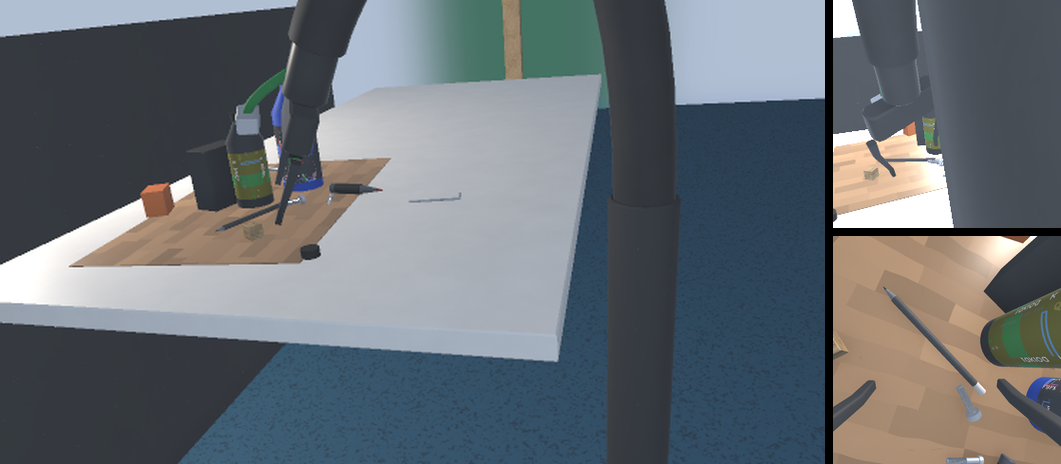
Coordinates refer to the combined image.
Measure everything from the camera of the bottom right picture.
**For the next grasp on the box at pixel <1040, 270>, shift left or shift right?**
right

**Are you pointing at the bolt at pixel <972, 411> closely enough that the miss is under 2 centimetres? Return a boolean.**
false

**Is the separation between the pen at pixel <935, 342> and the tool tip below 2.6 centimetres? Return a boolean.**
false

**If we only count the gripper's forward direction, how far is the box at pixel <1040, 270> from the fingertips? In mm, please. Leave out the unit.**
18

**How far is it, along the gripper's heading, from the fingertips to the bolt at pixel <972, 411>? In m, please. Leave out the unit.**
0.007

